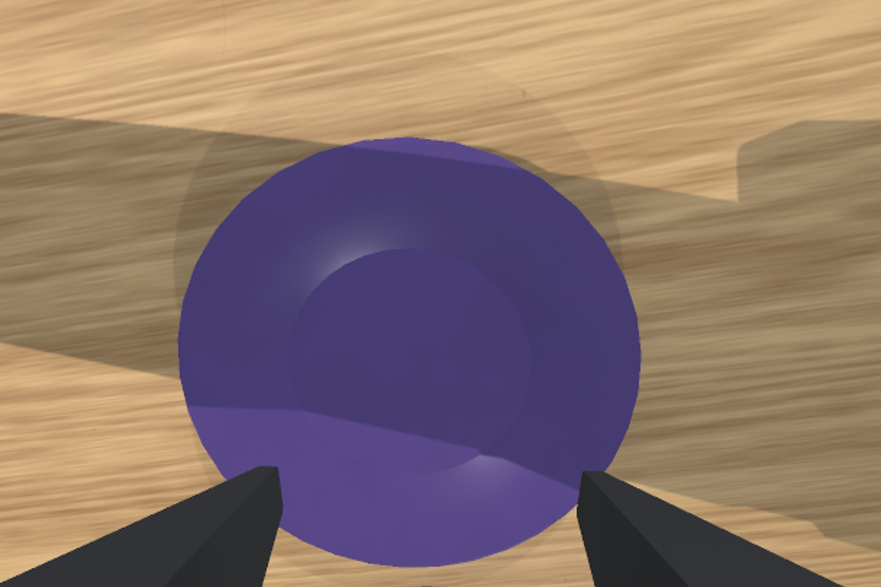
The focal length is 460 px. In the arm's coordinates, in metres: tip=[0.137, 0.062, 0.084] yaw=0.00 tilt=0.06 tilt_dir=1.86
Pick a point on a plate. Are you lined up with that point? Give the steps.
Plate: pixel (410, 350)
Spot straight below the gripper: (433, 368)
Offset right in the picture ≈ -0.010 m
Offset up in the picture ≈ 0.008 m
Picture right, in the arm's axes = (cos(yaw), sin(yaw)) = (cos(0.00), sin(0.00)) = (1.000, 0.000)
Picture up, in the arm's axes = (-sin(yaw), cos(yaw)) = (0.000, 1.000)
Move = offset right × picture right + offset up × picture up = -0.010 × (1.000, 0.000) + 0.008 × (0.000, 1.000) = (-0.010, 0.008) m
Target = tip + move = (0.137, 0.062) + (-0.010, 0.008) = (0.127, 0.070) m
Distance to move = √((-0.010)² + 0.008²) = 0.013 m
Lined up (within 0.02 m)? 0.013 < 0.02, so yes
